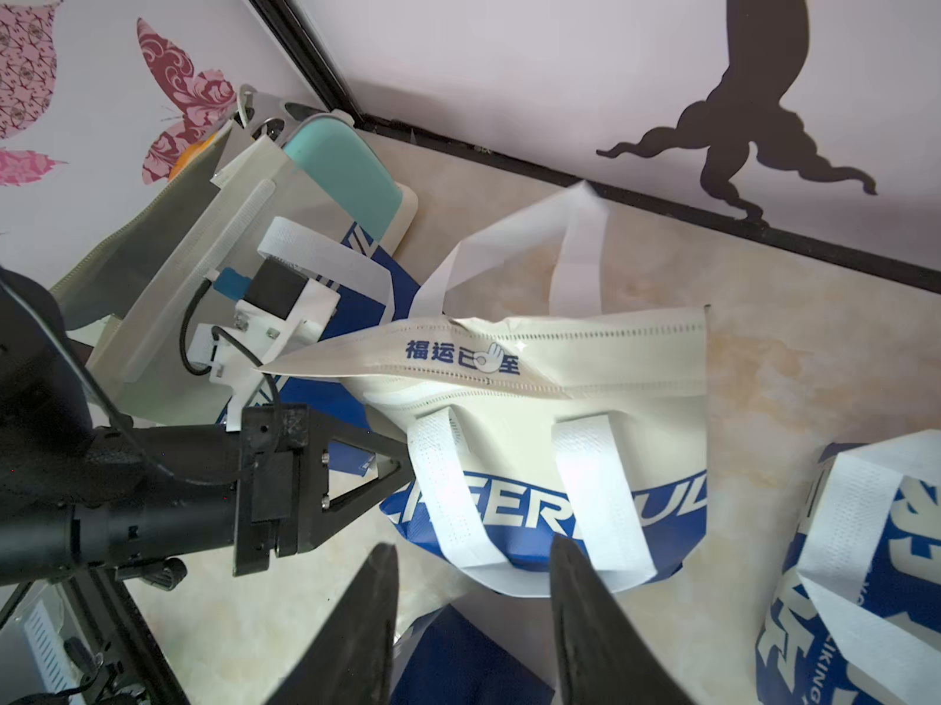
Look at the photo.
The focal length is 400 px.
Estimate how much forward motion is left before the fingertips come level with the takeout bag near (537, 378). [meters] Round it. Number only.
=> 0.09
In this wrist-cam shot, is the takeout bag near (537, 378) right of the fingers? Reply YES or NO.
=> YES
